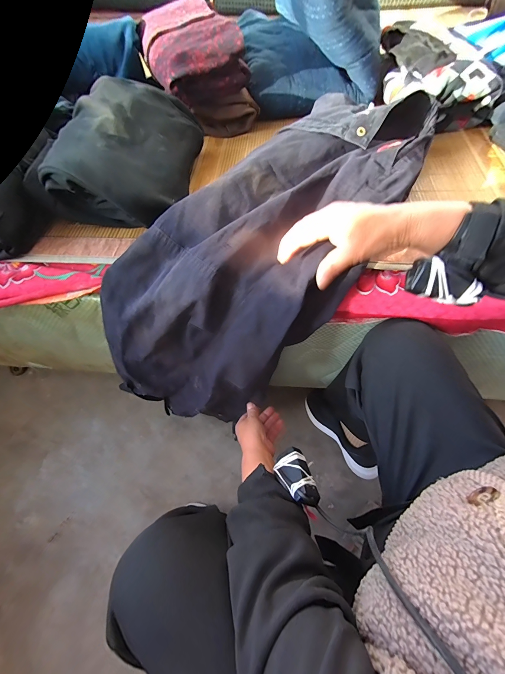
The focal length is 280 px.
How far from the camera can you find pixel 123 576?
0.906 feet

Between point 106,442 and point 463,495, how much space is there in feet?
2.75

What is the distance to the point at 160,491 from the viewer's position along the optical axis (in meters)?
0.72

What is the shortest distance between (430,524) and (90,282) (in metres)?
0.47

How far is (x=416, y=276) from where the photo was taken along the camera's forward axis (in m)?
0.29

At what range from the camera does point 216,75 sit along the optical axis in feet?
1.71

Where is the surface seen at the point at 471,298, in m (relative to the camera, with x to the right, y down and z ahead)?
(0.220, -0.039, 0.282)

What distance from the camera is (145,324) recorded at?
0.40m

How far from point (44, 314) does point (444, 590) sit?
1.924 feet

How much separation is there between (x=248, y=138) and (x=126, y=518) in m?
0.93

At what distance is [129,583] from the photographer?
0.898 feet

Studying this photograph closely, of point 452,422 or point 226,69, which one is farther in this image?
point 226,69

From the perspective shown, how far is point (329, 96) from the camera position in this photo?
480 mm

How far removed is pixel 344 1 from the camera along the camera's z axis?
1.580 feet

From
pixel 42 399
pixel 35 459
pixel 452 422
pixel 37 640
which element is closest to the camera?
pixel 452 422

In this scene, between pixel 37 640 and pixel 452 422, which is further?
pixel 37 640

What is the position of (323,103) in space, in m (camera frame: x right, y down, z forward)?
(0.123, -0.400, 0.481)

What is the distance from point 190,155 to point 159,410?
65.6 centimetres

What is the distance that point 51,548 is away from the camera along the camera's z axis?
2.240 feet

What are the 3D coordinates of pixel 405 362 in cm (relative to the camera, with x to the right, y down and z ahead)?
(19.1, 3.2, 35.1)

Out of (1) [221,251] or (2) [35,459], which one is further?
(2) [35,459]

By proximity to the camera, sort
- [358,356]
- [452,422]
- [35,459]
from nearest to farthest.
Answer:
[452,422], [358,356], [35,459]

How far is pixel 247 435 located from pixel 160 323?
22.3cm
